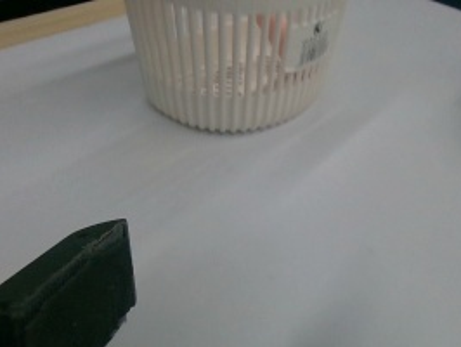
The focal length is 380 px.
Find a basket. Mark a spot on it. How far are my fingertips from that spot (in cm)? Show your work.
Where the fingertips would meet: at (314, 233), depth ≈ 11.4 cm
Basket: at (231, 59), depth ≈ 22.1 cm
Forward = object depth - fingertip depth = 22.1 - 11.4 = 10.7 cm
Right of the fingertips ≈ -4.0 cm
Down from the fingertips ≈ -9.5 cm
Straight-line distance = √(forward² + right² + down²) = √(10.7² + (-4.0)² + (-9.5)²) = 14.9 cm
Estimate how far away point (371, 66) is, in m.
0.36
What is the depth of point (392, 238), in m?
0.22
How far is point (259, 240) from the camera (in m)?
0.21
